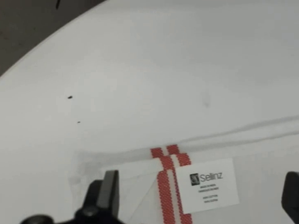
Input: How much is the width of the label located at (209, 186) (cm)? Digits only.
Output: 5.1
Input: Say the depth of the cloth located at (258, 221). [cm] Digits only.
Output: 26.6
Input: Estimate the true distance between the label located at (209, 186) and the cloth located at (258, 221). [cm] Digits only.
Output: 5.3
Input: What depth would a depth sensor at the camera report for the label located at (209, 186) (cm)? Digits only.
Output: 26.4
